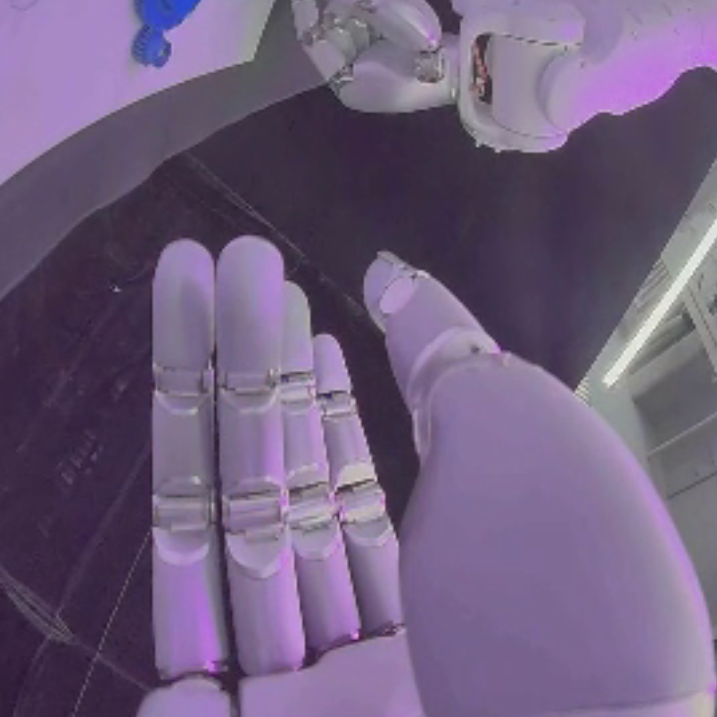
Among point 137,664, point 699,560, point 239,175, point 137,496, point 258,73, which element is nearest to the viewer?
point 258,73

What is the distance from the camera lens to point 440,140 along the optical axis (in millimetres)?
967

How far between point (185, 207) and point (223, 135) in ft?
0.60

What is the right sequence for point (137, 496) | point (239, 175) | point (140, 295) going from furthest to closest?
point (239, 175)
point (140, 295)
point (137, 496)

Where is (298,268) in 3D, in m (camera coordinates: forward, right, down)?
(1.049, -0.177, -0.209)

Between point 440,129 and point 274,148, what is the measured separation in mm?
460

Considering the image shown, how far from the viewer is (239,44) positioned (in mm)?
302

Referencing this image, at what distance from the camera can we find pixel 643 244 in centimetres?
104.8

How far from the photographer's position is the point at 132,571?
568mm

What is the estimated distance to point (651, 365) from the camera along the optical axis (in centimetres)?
258.0

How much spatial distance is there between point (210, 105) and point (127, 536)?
0.60 meters

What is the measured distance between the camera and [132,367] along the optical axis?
71.0cm

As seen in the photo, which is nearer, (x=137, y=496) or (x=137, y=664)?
(x=137, y=664)

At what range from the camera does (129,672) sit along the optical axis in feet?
1.56

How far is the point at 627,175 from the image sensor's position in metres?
0.96

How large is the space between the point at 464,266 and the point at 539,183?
1.067 ft

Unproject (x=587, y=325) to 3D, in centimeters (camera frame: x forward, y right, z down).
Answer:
(118.7, 85.6, -12.4)

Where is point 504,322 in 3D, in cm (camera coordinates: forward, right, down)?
(119.3, 50.4, -11.0)

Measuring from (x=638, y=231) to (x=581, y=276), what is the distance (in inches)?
10.71

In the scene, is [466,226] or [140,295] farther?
[466,226]

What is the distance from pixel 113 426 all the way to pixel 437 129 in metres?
0.99

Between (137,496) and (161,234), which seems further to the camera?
(161,234)

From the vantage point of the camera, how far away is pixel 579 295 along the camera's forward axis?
1145 mm
